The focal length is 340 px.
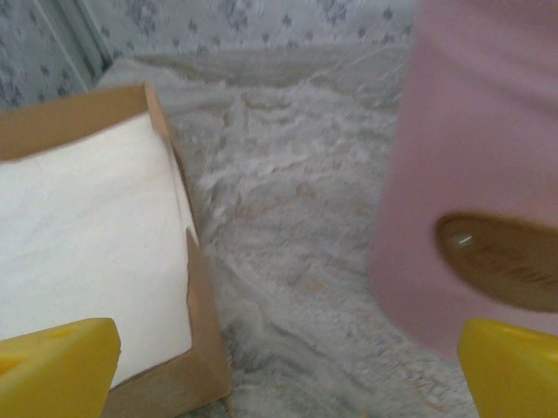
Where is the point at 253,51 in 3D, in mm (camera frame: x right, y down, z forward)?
(-34, -181, 391)

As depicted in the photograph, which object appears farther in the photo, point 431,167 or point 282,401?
point 282,401

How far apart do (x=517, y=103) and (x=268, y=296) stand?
0.495 feet

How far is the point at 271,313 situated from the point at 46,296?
0.385 ft

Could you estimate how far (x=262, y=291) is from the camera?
193 mm

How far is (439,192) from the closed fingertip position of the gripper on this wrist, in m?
0.062

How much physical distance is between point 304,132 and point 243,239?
115 millimetres

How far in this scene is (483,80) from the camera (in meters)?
0.074

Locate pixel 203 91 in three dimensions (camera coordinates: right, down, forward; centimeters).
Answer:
(-8.0, -11.8, 34.1)

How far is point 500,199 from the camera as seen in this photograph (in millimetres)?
87

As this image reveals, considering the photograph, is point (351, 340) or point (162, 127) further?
point (162, 127)

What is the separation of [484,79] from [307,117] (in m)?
0.231

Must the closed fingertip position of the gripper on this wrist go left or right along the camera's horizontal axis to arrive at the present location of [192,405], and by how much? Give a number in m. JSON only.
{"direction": "left", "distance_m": 0.042}

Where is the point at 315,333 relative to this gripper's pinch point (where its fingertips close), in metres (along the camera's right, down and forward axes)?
(0.015, 0.028, 0.082)

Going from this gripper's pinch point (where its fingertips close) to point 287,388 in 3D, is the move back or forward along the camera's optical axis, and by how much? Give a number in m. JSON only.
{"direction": "forward", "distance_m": 0.066}

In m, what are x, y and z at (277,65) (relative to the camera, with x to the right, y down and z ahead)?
(-0.006, -0.153, 0.364)

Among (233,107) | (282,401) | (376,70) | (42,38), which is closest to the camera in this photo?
(282,401)

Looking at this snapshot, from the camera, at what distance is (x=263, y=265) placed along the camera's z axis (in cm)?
20.4

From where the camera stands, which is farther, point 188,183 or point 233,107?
point 233,107

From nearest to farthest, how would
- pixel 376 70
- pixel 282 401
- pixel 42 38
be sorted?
pixel 282 401 → pixel 376 70 → pixel 42 38

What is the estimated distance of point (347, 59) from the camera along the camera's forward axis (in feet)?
1.176

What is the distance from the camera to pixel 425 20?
3.36 inches

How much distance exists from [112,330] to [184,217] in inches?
4.62

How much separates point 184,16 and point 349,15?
19.5 cm

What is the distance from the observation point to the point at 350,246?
0.208 metres

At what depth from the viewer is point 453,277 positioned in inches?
4.62

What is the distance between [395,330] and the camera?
0.173 m
